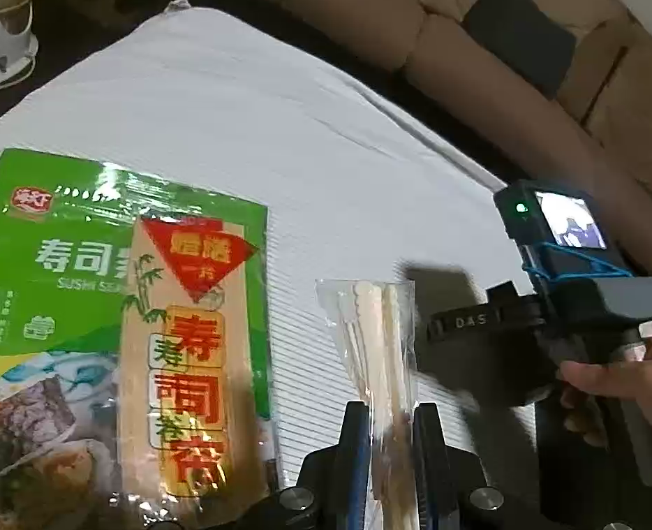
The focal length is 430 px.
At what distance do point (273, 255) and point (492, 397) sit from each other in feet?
0.703

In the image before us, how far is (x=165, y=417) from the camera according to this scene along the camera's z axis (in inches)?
8.12

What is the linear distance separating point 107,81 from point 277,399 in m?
0.321

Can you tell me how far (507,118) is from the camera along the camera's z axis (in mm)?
939

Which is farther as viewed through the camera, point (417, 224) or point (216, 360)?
point (417, 224)

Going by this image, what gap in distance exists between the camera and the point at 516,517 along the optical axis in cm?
6.5

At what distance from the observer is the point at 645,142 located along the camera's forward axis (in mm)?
1267

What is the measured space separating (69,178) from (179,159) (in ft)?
0.306

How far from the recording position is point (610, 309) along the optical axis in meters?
0.192

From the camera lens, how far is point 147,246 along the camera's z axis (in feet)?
0.853

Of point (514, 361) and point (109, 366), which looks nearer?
point (109, 366)

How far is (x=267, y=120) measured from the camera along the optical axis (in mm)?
404

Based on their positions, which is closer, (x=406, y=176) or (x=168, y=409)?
(x=168, y=409)

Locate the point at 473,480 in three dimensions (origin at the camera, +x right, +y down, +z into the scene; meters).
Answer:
(0.030, 0.045, 0.079)

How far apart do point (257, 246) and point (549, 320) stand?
0.198 metres

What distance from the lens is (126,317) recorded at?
0.229 metres

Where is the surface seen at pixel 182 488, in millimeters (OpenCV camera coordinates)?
(-76, 109, 188)
